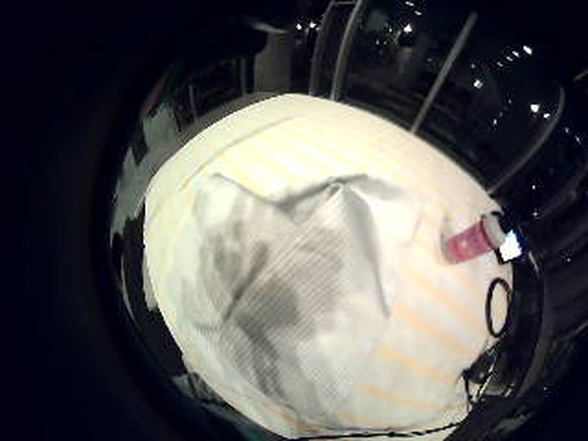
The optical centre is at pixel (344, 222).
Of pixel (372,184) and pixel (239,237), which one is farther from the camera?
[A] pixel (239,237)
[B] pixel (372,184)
B
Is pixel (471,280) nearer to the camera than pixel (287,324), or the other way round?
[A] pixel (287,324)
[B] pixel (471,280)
A
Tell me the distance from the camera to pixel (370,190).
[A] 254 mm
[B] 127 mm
A
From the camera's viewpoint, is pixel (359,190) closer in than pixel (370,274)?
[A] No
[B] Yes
A
